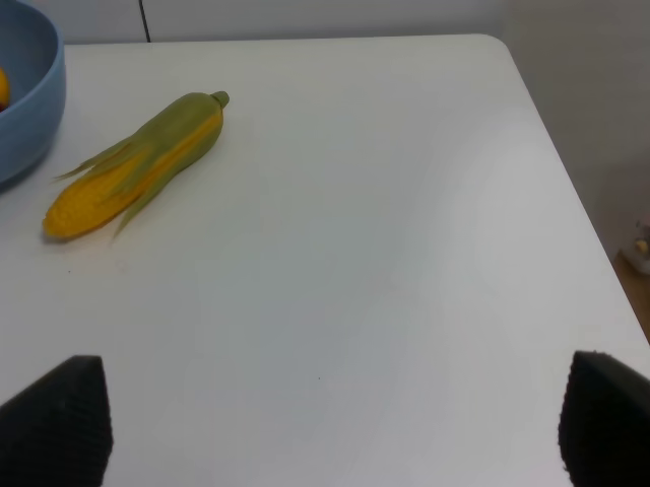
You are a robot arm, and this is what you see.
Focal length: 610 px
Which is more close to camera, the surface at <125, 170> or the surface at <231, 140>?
surface at <125, 170>
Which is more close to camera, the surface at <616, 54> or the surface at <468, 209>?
surface at <468, 209>
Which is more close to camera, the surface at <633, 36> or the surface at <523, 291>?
surface at <523, 291>
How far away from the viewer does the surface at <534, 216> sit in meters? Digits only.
0.508
